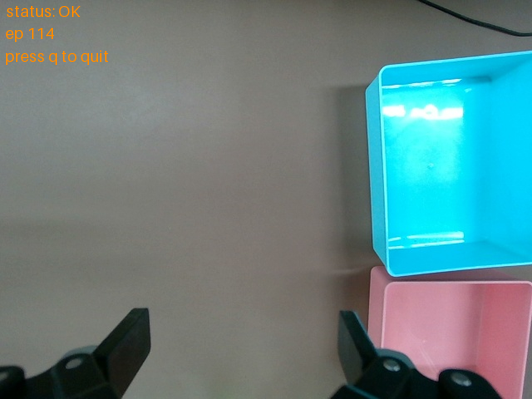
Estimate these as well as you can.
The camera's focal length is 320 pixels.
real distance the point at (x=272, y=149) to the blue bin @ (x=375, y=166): 7 in
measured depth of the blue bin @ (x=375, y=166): 21 in
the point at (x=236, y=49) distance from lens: 22 in
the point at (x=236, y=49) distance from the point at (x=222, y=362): 23 in
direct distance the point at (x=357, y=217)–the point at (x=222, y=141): 11 in
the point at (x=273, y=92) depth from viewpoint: 22 in
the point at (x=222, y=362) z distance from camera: 25 in
